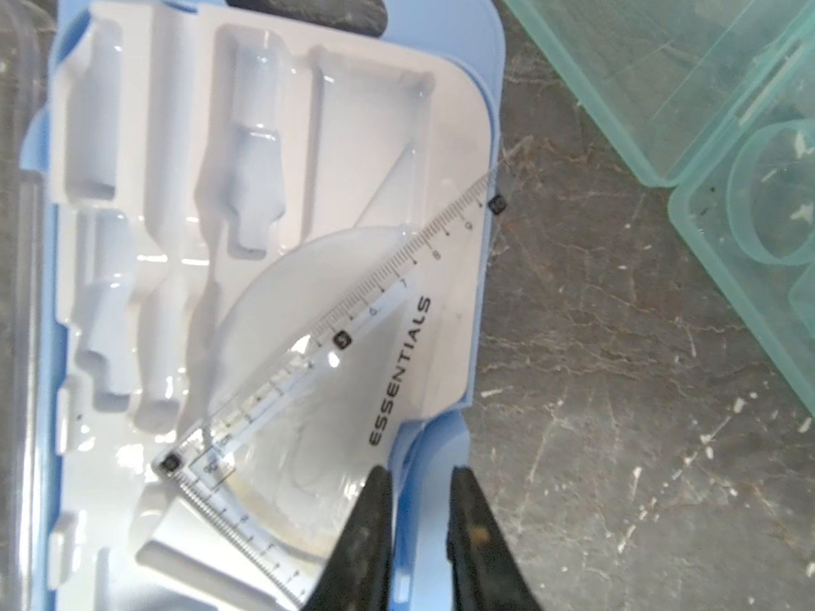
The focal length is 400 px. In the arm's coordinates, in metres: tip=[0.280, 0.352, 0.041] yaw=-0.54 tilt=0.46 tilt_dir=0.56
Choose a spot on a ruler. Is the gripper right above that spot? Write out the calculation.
Ruler: at (198, 462)
Where the gripper would land: (429, 484)
Error right in the image: about -0.052 m
Error up in the image: about 0.007 m
Image right, in the arm's axes = (cos(yaw), sin(yaw)) = (cos(-0.54), sin(-0.54)) = (0.858, -0.514)
Image up, in the arm's axes = (-sin(yaw), cos(yaw)) = (0.514, 0.858)
Move = error right * image right + error up * image up = -0.052 * (0.858, -0.514) + 0.007 * (0.514, 0.858) = (-0.041, 0.033) m
New position = tip + move = (0.280, 0.352) + (-0.041, 0.033) = (0.239, 0.385) m
Length of the move = sqrt((-0.041)^2 + 0.033^2) = 0.053 m
Lined up (within 0.02 m)? 0.053 >= 0.02, so no
